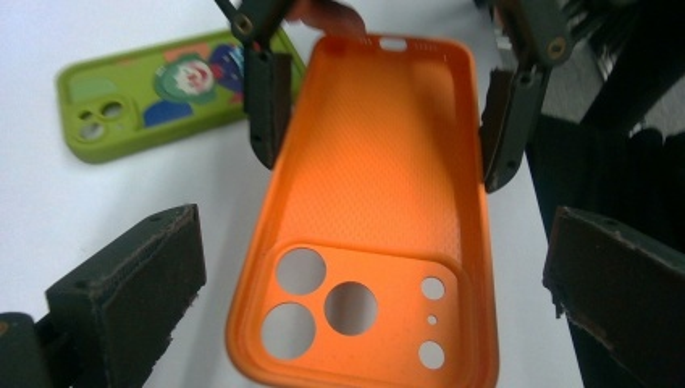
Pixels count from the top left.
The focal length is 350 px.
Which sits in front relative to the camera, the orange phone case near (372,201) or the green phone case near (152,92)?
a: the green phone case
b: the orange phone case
b: the orange phone case
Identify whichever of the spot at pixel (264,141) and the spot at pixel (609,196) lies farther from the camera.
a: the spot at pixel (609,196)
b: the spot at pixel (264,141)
a: the spot at pixel (609,196)
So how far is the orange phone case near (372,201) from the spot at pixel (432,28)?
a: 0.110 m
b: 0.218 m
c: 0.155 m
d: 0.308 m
b: 0.218 m
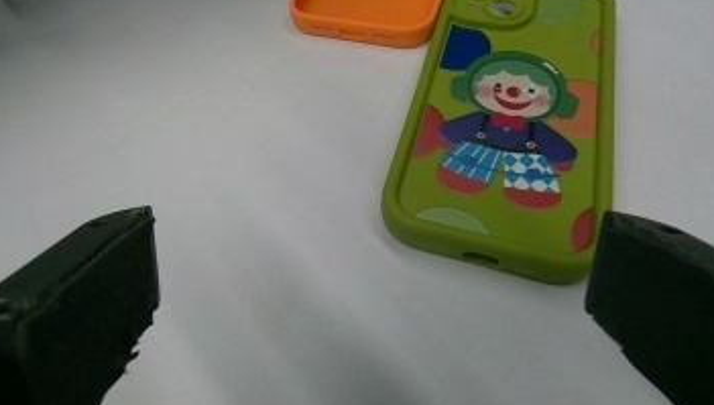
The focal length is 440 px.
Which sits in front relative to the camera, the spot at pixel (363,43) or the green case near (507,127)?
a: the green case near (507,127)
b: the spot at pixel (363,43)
a: the green case near (507,127)
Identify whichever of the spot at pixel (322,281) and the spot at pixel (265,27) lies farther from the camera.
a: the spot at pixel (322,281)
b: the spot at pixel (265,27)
b: the spot at pixel (265,27)
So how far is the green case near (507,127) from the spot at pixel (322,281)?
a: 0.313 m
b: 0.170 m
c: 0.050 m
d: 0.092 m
d: 0.092 m
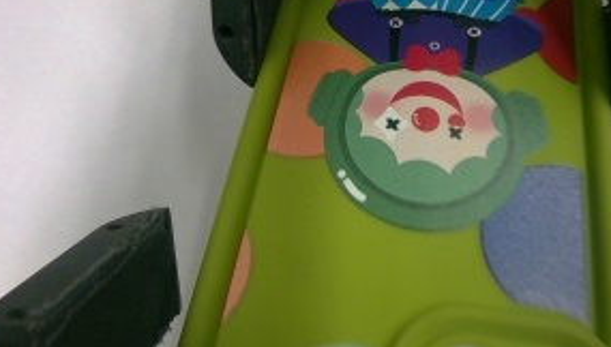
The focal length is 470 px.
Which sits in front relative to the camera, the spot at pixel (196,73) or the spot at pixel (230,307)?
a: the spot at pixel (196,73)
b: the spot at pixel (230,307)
b: the spot at pixel (230,307)
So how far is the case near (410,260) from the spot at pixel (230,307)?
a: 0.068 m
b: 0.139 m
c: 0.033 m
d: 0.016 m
c: 0.033 m
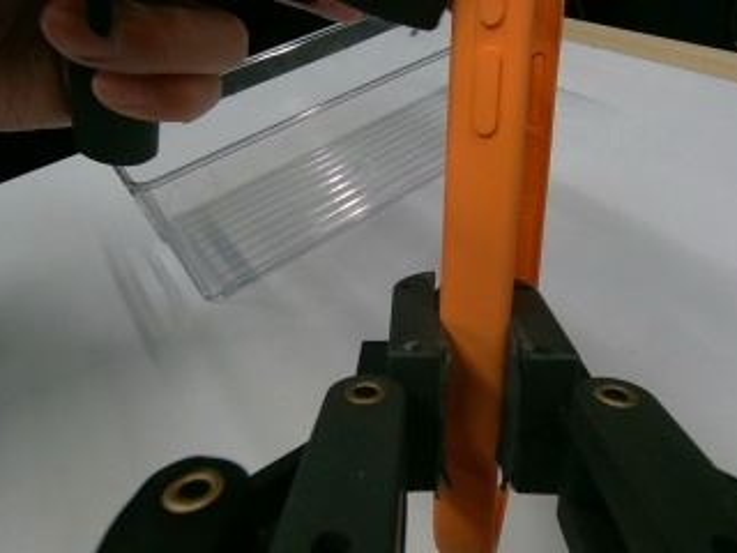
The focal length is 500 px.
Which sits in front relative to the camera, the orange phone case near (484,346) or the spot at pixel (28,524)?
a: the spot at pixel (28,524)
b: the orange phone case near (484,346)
b: the orange phone case near (484,346)
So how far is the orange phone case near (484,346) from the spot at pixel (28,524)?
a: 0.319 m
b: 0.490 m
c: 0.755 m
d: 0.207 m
d: 0.207 m
